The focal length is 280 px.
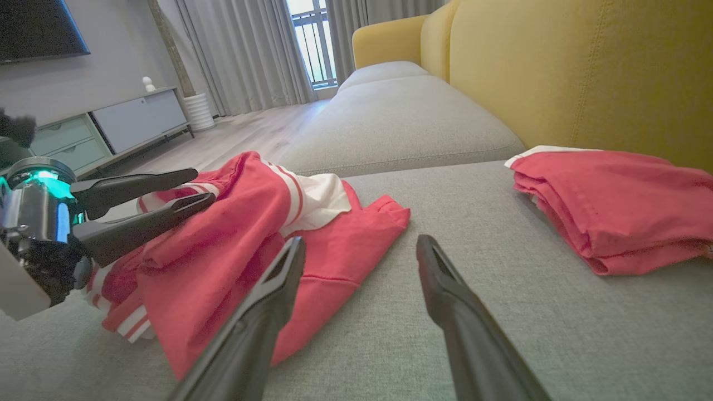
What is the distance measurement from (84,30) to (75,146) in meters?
1.15

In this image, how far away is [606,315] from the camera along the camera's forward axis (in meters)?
0.16

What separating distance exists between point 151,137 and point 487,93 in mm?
2586

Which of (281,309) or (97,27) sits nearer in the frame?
(281,309)

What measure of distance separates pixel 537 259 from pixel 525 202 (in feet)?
0.28

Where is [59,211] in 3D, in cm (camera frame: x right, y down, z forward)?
(-18.5, -0.6, 16.2)

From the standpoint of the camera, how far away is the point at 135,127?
6.882 ft

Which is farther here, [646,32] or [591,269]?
[646,32]

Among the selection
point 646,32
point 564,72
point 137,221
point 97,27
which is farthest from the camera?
point 97,27

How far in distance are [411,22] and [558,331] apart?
2.71m

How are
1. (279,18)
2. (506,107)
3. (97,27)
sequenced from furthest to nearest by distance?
(279,18), (97,27), (506,107)

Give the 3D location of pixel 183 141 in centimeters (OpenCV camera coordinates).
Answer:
(-173.4, -81.4, 270.9)

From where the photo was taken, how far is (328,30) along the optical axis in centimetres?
317.2

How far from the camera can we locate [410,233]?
0.24m

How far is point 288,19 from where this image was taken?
3.06 meters

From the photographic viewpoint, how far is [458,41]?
112.4 centimetres

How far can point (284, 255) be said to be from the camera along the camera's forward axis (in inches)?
3.83

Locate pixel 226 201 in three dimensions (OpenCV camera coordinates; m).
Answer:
(-0.090, -0.014, 0.190)

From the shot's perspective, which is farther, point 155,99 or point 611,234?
point 155,99

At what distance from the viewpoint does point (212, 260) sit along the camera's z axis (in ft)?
0.59

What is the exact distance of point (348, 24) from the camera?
3.03m

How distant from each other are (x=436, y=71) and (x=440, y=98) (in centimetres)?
89.0

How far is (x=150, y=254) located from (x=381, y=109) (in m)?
0.70
